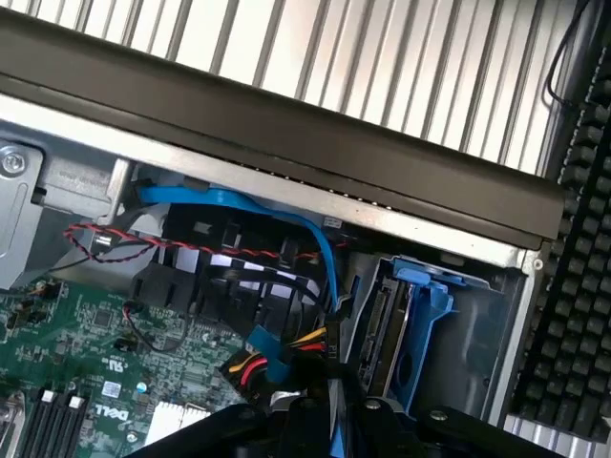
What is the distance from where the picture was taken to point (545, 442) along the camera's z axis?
36.6cm

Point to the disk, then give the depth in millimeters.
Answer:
[387, 324], 188 millimeters

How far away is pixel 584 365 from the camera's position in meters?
0.33

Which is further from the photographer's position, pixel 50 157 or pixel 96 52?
pixel 50 157

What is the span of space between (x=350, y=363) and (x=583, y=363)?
10.74 inches

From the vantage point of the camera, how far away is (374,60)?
1.165 feet

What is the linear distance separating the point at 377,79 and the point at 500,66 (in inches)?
4.95

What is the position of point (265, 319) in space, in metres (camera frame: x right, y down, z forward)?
(-0.025, 0.055, 0.242)

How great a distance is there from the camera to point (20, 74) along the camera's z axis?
155 millimetres

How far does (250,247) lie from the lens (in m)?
0.23

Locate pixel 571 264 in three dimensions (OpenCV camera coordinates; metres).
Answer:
(0.236, 0.028, 0.330)

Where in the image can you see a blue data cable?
(277,215)

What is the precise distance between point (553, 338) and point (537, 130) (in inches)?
7.84

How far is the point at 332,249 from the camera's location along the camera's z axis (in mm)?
225

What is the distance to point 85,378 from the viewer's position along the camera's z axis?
302 millimetres

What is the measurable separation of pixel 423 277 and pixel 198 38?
29.6 cm

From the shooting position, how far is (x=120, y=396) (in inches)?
12.01

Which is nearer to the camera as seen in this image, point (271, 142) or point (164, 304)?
point (271, 142)

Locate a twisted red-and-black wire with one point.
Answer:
(143, 239)

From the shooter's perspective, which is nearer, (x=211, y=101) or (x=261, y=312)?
(x=211, y=101)
